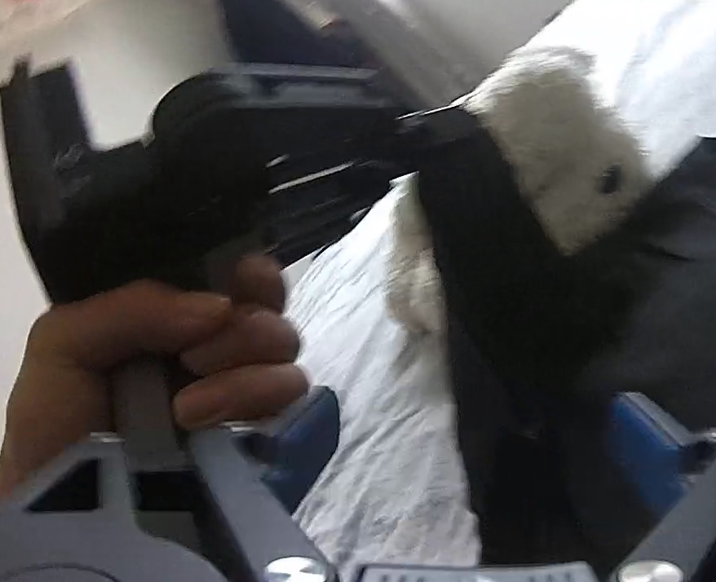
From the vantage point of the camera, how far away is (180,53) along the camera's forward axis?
232.9 cm

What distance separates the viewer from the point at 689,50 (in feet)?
1.327

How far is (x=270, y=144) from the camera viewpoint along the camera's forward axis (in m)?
0.191

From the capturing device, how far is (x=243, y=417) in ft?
0.624

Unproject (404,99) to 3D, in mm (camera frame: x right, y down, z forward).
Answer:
(182, -815, 2509)

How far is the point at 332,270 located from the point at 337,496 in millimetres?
848

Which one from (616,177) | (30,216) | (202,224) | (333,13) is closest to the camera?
(30,216)

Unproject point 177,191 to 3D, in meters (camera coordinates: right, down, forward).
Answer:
(-0.058, -0.030, 0.184)

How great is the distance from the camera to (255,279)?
209 mm

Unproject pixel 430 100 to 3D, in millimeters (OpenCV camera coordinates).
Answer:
(291, -797, 2451)

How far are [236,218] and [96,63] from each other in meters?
2.279

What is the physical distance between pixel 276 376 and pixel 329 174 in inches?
3.14

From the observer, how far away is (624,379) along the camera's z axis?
22.7cm

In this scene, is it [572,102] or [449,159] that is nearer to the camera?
[449,159]

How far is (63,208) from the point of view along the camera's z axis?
0.171 m

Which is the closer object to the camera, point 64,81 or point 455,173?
point 64,81

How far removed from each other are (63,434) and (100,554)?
0.138m

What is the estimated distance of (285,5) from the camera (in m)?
2.254

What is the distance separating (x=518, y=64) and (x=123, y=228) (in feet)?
0.871

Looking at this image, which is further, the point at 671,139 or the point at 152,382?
the point at 671,139

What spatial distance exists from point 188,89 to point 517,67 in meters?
0.241

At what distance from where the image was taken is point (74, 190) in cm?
17.4

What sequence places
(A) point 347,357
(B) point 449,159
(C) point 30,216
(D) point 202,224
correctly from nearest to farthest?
1. (C) point 30,216
2. (D) point 202,224
3. (B) point 449,159
4. (A) point 347,357
